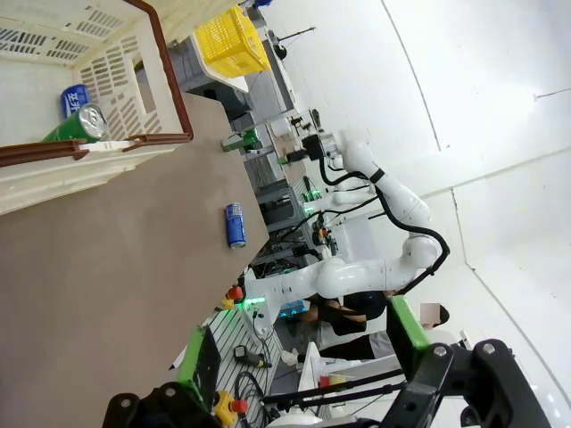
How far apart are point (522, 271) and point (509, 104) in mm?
2454

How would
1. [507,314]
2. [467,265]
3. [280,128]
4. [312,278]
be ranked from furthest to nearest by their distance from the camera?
[467,265] → [507,314] → [280,128] → [312,278]

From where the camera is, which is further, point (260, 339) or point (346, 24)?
point (346, 24)

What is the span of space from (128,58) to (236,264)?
666 mm

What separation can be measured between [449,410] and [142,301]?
9.604ft

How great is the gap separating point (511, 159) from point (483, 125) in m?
0.71

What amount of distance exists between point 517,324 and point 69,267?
3988 millimetres

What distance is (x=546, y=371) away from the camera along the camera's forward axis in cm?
203.6

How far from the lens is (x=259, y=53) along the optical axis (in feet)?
4.17

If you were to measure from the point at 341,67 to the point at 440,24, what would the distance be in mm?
1662

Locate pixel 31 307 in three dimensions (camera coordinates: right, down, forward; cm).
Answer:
(-33.3, 11.5, 31.8)

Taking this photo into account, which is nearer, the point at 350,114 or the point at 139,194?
the point at 139,194

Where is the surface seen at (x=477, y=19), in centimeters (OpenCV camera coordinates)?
(282.2, -294.9, 350.9)

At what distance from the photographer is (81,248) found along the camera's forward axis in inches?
17.30

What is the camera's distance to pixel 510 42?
136.78 inches

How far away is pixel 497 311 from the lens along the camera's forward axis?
3246mm

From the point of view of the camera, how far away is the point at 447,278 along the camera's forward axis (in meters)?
4.53

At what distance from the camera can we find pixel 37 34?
314 mm

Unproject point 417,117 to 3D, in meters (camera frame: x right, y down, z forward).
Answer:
(1.907, -1.476, 4.267)

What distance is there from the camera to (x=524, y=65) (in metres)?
3.53

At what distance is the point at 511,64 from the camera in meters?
3.59

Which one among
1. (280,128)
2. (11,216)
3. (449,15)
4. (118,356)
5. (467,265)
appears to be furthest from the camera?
(467,265)

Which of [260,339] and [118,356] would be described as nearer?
[118,356]
